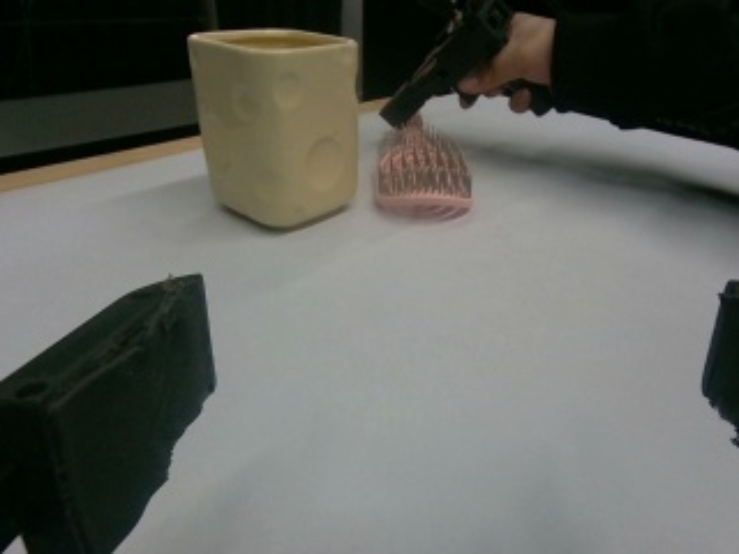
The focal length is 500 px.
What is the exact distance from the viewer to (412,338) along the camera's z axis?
24.3cm

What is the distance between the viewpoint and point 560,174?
1.432 feet

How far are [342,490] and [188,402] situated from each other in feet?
0.352

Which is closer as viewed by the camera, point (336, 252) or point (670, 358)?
point (670, 358)

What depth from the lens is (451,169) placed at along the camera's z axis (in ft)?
1.210

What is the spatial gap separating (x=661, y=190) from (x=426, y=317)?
0.287 m

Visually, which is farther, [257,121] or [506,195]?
[506,195]

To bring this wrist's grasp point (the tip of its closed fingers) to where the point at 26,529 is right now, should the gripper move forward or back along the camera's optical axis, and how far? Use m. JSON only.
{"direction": "back", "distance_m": 0.052}

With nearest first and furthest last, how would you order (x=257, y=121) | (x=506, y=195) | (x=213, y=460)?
(x=213, y=460) < (x=257, y=121) < (x=506, y=195)

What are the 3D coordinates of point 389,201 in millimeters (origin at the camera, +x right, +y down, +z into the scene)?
(15, -54, 360)

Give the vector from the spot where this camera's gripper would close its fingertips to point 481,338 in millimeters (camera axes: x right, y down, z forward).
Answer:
(36, 23, 131)

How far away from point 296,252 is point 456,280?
99mm

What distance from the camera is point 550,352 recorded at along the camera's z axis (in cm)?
23.5

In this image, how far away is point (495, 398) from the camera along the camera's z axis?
0.210m

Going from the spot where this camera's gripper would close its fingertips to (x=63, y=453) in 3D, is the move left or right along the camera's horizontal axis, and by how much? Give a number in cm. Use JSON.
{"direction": "left", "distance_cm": 5.3}

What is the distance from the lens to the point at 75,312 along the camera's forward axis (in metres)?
0.256

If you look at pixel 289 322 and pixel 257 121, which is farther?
pixel 257 121

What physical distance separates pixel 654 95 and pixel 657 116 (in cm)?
1.8

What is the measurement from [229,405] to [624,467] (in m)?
0.155

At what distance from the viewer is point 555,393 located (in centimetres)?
21.1

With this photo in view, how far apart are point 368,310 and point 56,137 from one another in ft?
5.498

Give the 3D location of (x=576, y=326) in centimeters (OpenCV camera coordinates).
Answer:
(10.8, 2.6, 25.2)

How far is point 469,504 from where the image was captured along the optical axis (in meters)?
0.168

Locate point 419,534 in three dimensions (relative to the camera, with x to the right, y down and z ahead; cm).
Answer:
(1.6, 8.3, 16.0)

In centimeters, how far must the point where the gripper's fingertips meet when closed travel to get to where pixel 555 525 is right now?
9.9

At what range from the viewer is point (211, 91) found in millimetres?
305

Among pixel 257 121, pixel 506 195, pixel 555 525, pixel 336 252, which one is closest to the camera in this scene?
pixel 555 525
